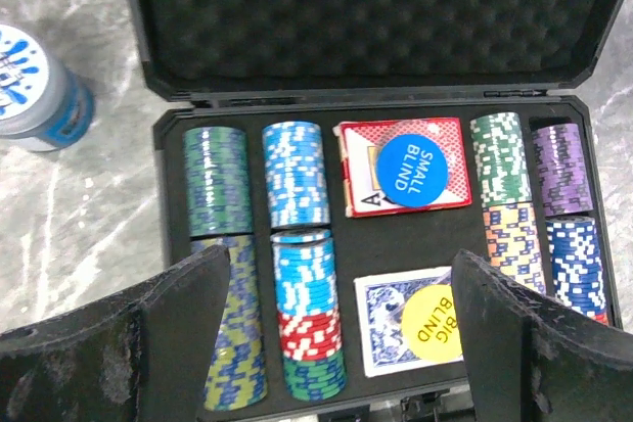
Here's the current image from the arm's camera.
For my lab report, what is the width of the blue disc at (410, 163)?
About 0.05 metres.

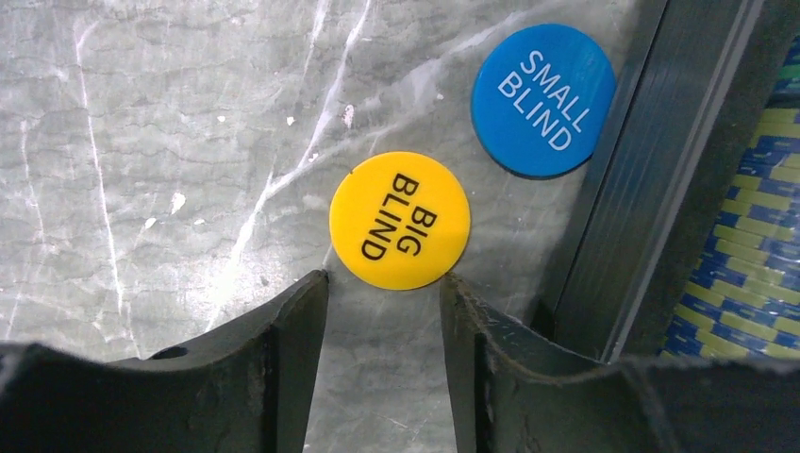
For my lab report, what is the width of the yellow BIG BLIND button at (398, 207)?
About 0.05 metres.

